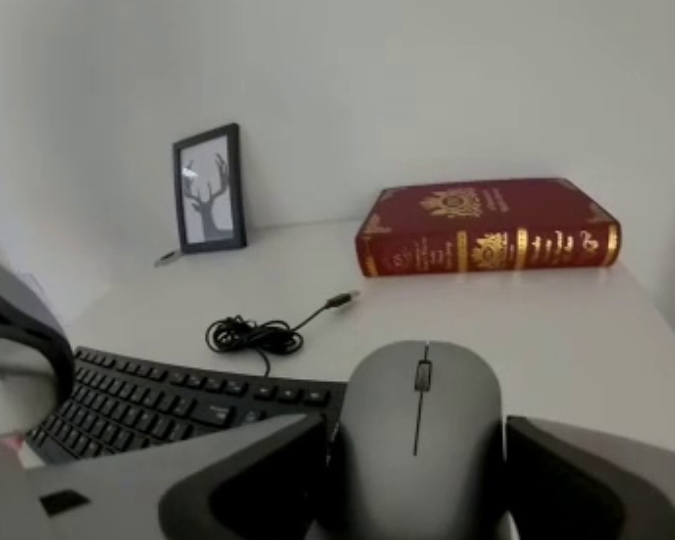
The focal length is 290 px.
Say how far pixel x=396, y=45 is from the grey mouse @ x=417, y=492.
Answer: 17.5 inches
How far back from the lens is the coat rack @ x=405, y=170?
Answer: not in the image
Give the pixel coordinates of the keyboard.
Answer: x=163, y=394
quick q: pixel x=452, y=306 farther from cam than pixel x=267, y=81? Write 1 for yes and 0 for no.
Answer: 0
what is distance of pixel x=278, y=141 to the camera
Answer: 18.2 inches
Point to the white worktop, then give the depth in inches.
Answer: x=613, y=351, 5.8 inches
